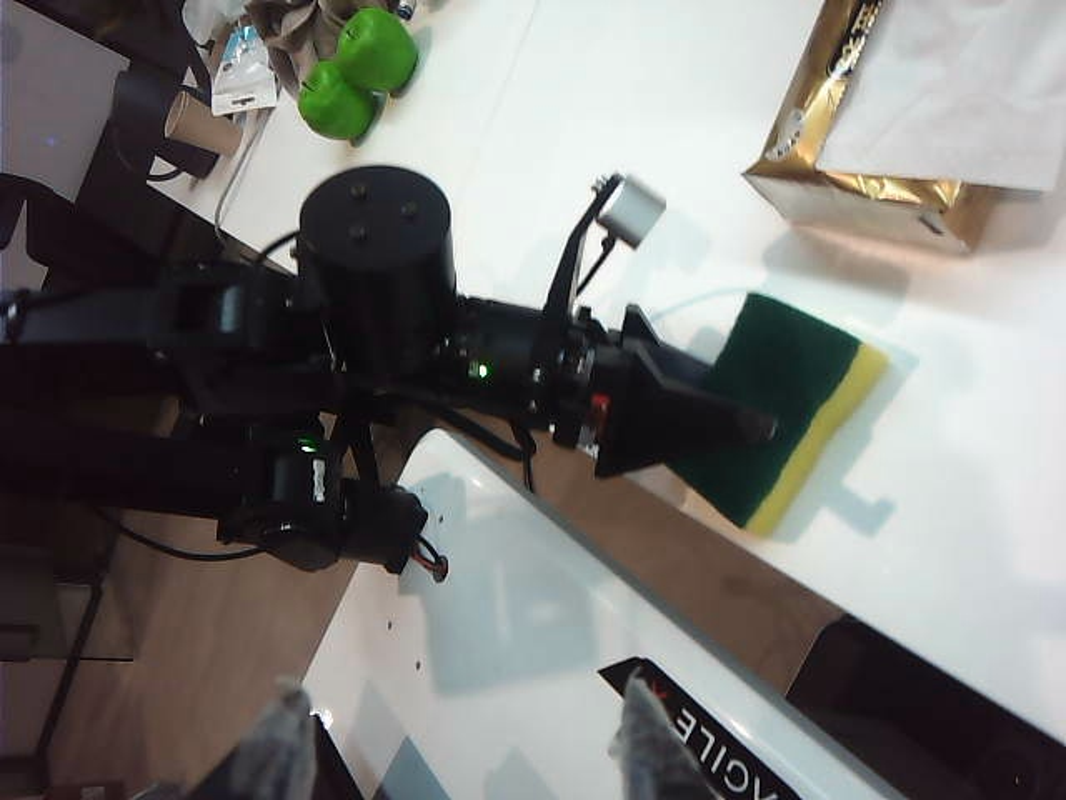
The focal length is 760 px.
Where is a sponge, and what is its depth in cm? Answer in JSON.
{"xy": [787, 365], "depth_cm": 35.8}
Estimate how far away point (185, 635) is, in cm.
303.9
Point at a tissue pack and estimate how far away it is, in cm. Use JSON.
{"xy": [941, 215], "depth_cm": 30.5}
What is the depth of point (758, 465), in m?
0.356
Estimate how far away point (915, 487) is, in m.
0.328
